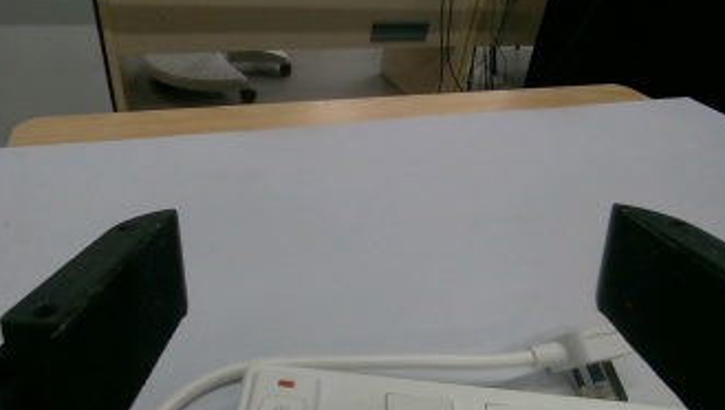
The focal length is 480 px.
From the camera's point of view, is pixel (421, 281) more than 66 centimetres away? No.
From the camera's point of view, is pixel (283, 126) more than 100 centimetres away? No.
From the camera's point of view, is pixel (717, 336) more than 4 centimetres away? Yes.
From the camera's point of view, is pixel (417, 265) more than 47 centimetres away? No.
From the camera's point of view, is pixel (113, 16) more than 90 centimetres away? Yes.
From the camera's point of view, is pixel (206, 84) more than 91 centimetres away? Yes.
